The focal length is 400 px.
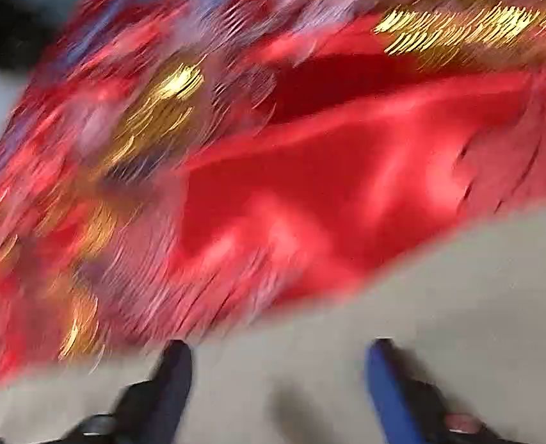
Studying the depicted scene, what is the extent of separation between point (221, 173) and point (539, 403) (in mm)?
208

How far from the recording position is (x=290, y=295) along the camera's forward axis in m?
0.18

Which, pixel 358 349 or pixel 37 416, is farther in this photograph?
pixel 37 416

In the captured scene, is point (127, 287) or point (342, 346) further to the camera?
point (127, 287)

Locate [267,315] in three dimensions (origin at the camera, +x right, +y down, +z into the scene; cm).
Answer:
(-0.3, 4.3, 18.1)

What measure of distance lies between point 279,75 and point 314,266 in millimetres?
146

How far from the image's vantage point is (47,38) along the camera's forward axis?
2048 mm

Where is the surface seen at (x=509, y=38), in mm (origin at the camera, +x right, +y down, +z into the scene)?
(124, -99, 168)

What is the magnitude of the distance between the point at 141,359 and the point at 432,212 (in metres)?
0.18

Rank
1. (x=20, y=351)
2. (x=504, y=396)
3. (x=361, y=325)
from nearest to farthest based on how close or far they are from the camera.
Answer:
(x=504, y=396)
(x=361, y=325)
(x=20, y=351)

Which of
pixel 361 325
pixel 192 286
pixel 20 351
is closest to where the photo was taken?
pixel 361 325

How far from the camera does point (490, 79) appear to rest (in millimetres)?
166

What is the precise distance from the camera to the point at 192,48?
0.36 metres

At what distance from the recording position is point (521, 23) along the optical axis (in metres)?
0.17

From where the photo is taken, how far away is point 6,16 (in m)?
1.77

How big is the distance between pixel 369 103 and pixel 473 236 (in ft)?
0.31

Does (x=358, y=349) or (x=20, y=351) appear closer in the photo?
(x=358, y=349)

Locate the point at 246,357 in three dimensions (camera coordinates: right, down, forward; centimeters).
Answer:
(-1.2, 6.2, 17.7)

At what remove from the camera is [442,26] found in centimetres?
19.8

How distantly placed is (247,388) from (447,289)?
97mm

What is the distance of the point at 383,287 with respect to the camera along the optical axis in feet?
0.51

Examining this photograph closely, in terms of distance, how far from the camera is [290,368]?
0.532 feet

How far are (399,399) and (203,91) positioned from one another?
281 millimetres
